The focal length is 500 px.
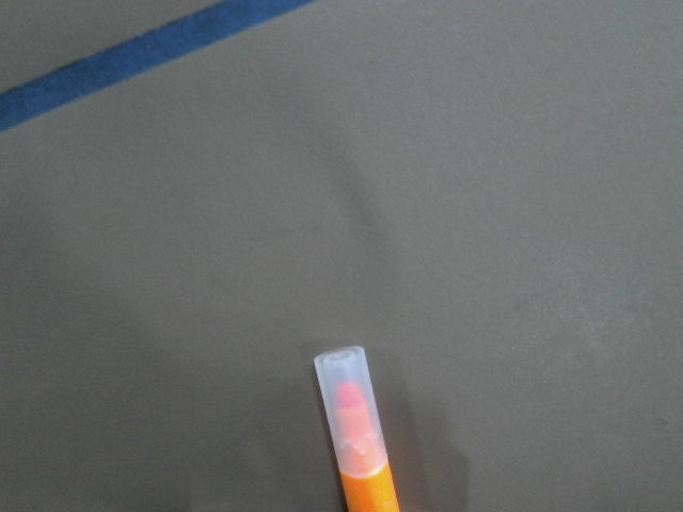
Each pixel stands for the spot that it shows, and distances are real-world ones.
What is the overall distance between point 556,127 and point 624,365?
0.081 metres

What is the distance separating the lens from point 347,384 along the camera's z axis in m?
0.150

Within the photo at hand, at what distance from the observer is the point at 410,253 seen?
15.7 centimetres

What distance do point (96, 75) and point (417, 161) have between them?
0.327 feet

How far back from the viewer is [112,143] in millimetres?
149

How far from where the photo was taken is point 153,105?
149mm

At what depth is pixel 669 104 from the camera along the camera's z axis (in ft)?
0.515

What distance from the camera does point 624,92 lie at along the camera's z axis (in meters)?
0.156

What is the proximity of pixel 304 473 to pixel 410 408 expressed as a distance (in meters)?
0.040

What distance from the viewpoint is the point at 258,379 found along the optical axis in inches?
6.19

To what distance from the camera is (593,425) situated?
0.539ft

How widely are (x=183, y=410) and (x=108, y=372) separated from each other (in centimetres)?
2.6

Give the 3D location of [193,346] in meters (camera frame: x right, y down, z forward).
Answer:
(-0.046, 0.027, 0.155)

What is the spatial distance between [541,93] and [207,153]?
0.344 ft

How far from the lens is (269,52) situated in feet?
0.490

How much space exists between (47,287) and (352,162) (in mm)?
101

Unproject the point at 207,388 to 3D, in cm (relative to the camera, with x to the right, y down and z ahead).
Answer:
(-4.2, 4.1, 15.7)

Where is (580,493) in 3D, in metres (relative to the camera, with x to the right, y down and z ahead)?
(0.080, 0.079, 0.166)
